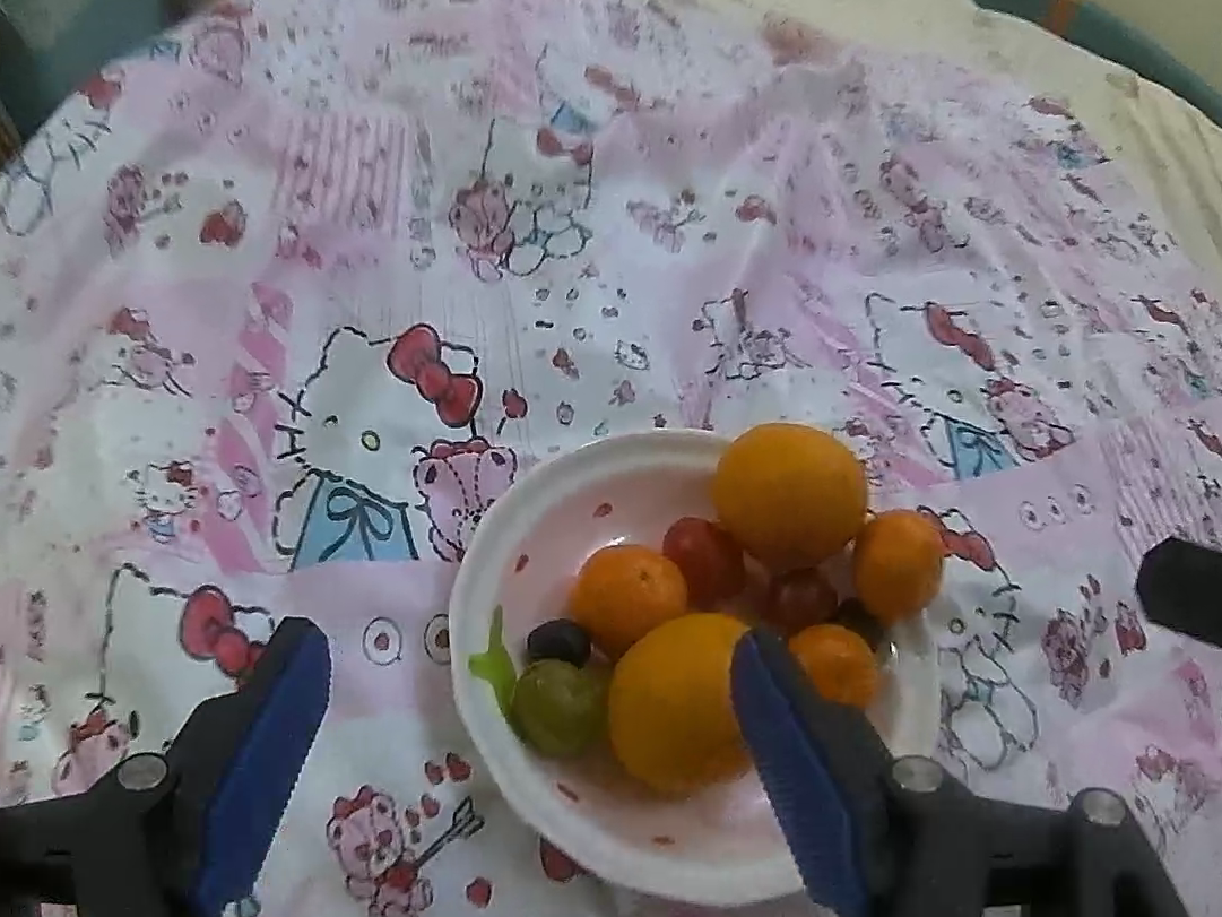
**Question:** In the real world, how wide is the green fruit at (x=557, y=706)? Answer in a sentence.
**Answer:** I'd say 3.2 centimetres.

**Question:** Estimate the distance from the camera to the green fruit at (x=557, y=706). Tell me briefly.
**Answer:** 22.0 centimetres.

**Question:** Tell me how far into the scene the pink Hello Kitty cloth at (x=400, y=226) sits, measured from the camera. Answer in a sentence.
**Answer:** That's 39.8 centimetres.

